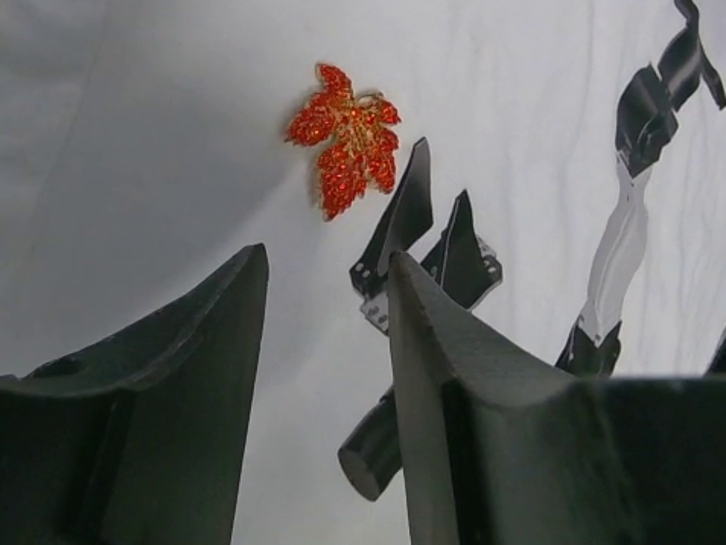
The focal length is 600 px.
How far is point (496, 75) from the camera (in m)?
0.23
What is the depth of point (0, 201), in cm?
13.9
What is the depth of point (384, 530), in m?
0.24
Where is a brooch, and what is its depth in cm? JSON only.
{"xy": [347, 154], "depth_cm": 19.3}
